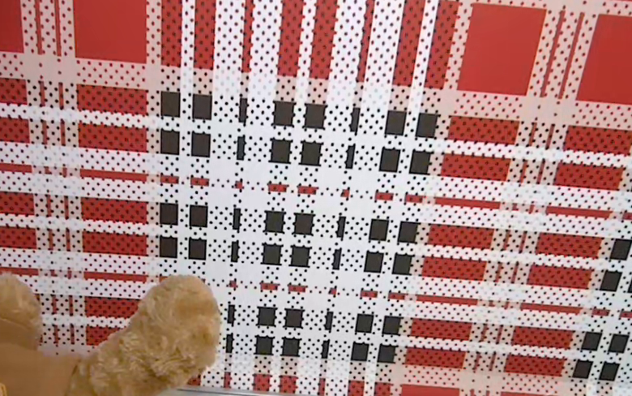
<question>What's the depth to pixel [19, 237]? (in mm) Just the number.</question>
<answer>540</answer>
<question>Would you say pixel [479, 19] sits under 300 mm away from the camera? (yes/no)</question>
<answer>no</answer>
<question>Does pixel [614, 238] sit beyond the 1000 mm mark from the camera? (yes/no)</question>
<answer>no</answer>
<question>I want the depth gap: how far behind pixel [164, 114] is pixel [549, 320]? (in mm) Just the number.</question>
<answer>85</answer>
